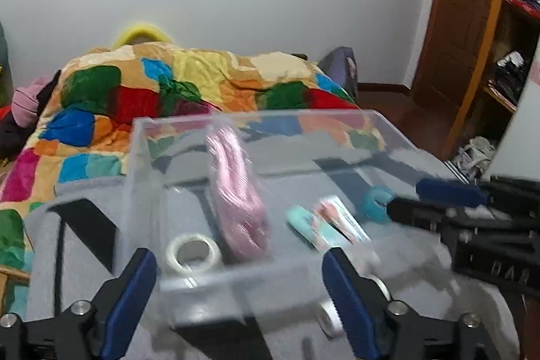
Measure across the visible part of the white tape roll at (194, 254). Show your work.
Real span ~ 3.8 cm
Edge pixels: (166, 260), (219, 248)
Span in the image = sqrt((219 - 166)**2 + (260 - 248)**2) = 54 px
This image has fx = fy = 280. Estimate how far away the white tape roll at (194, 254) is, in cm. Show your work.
Distance from the camera = focal length * real span / span in the image = 280 * 3.8 / 54 = 19.7 cm
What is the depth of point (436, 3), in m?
1.469
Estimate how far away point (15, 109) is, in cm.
64.9
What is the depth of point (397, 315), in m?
0.065
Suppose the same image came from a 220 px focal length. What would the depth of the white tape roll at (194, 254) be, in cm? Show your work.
Distance from the camera = focal length * real span / span in the image = 220 * 3.8 / 54 = 15.5 cm
